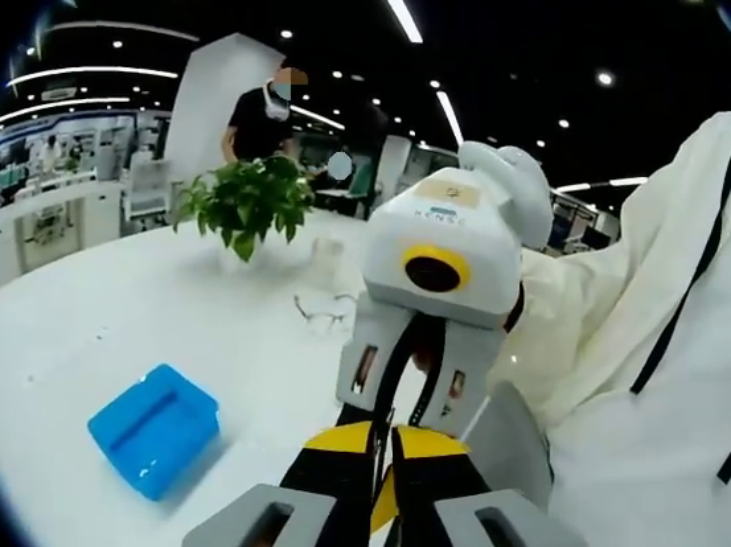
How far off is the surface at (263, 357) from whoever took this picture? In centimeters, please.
approximately 45.8 cm
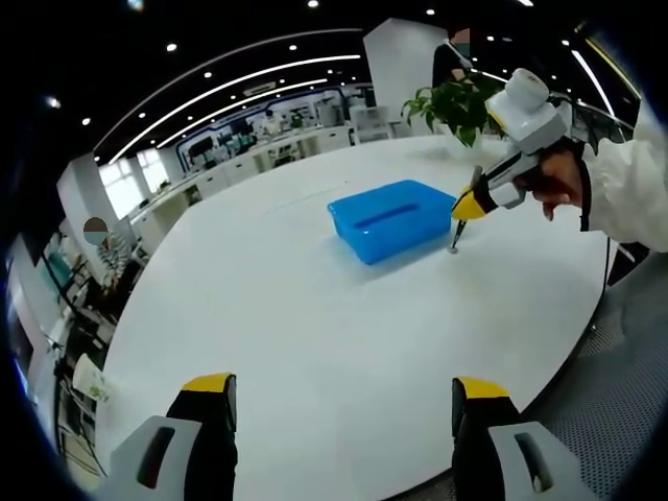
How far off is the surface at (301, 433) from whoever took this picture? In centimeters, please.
approximately 14.6 cm
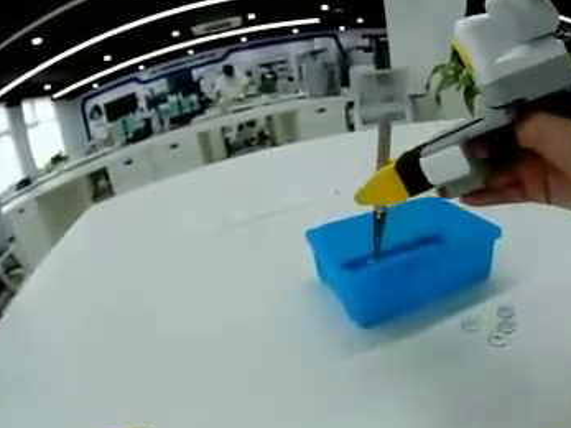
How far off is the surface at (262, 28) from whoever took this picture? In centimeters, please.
approximately 509.0 cm
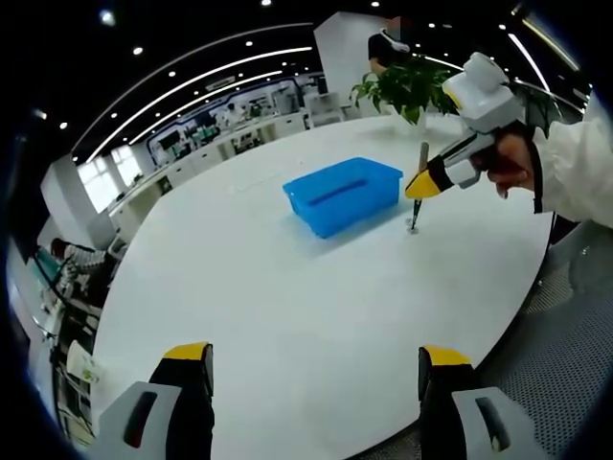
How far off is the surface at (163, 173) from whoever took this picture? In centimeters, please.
approximately 198.9 cm
